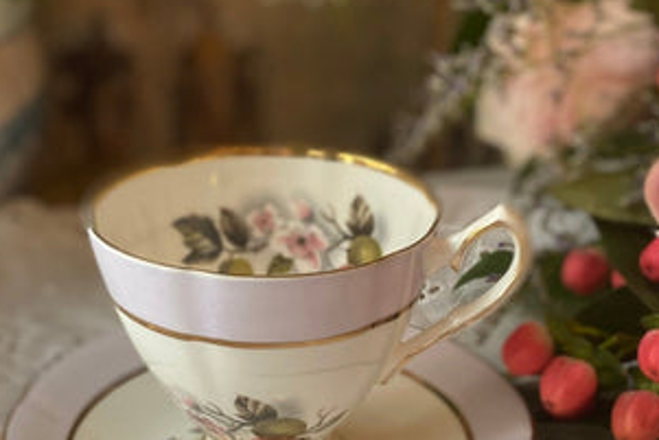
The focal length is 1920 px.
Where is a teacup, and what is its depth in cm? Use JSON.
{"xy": [281, 300], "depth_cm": 46.5}
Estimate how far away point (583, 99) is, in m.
0.606
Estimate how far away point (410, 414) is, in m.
0.542
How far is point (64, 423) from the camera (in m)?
0.529
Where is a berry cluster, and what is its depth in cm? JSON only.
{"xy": [640, 390], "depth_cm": 49.8}
